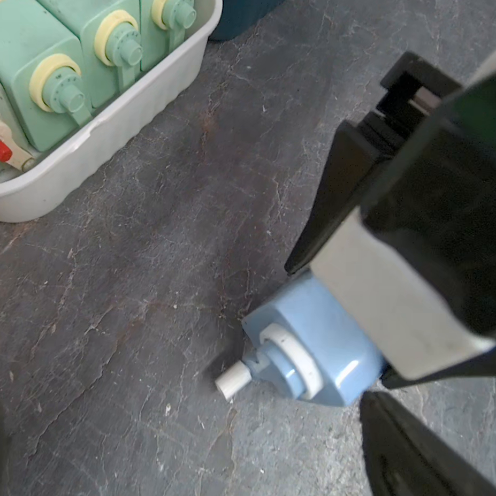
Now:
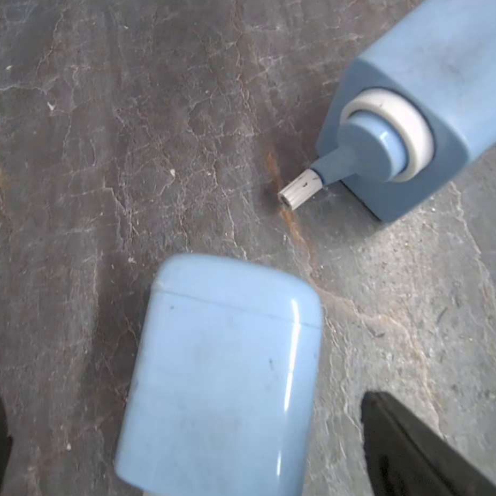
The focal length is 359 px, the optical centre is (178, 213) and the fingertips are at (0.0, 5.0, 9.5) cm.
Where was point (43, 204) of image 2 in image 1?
[229, 160]
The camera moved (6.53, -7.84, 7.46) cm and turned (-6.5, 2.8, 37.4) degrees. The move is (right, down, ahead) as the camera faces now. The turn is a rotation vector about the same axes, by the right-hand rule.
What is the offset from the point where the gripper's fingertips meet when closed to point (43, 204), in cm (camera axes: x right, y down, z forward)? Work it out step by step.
In image 1: (229, 160)
Lens distortion: small
Corrected for the turn = (229, 160) rotated by (6.5, -2.8, -37.4) degrees = (157, 105)
Shift in x = 157 - 43 = 114 px
Pixels from centre = 157 - 178 = -21 px
Depth = (focal length × move right - pixels from centre × move ahead) / shift = (359 × 6.53 - (-21) × 7.46) / 114 = (2344.27 - (-156.66)) / 114 = 2500.93 / 114 = 21.9 cm
Right of the camera = (x - centre x) × depth / focal length = (43 - 178) × 21.9 / 359 = -8.2 cm
Down from the camera = (y - centre y) × depth / focal length = (204 - 213) × 21.9 / 359 = -0.5 cm
Offset = (right, down, depth) - fingertips = (-8.2, -0.5, 21.9) - (0.0, 5.0, 9.5) = (-8.2, -5.5, 12.4) cm
Between the fingers? no
